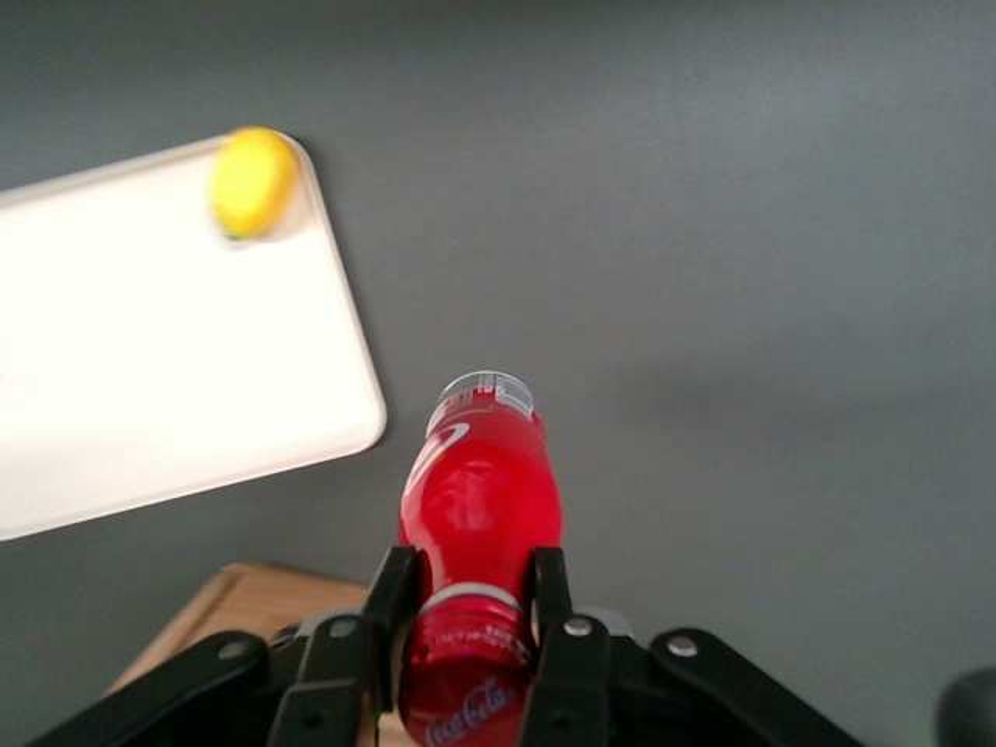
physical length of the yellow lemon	83 mm
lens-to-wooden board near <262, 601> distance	481 mm
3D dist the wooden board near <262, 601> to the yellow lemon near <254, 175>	331 mm
